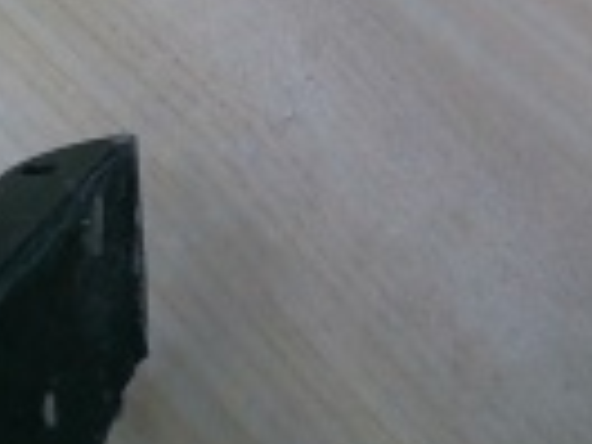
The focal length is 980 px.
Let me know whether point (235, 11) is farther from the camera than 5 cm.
yes
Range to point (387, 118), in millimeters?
approx. 119 mm
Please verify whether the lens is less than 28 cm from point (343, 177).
yes
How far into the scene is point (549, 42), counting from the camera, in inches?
approx. 4.9 in
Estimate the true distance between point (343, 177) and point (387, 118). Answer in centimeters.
approx. 1.0 cm
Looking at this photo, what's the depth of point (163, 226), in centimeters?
approx. 11.5 cm
